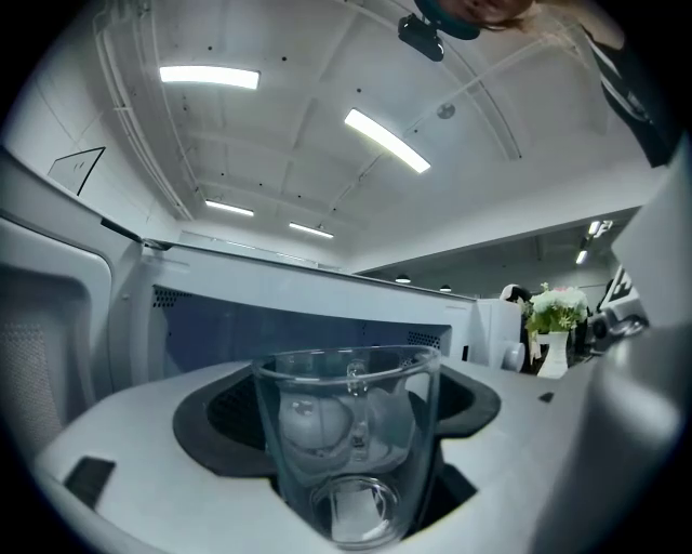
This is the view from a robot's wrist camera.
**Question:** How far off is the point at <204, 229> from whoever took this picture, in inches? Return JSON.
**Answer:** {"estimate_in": 157.8}

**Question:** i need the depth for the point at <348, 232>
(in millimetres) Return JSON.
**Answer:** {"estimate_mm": 5789}

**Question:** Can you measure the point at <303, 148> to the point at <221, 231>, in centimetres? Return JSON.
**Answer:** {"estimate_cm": 352.8}

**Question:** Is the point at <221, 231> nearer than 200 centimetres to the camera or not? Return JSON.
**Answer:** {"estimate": false}

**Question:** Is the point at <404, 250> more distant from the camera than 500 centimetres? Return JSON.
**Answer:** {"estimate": false}

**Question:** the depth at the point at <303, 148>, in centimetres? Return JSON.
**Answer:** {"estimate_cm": 272.0}

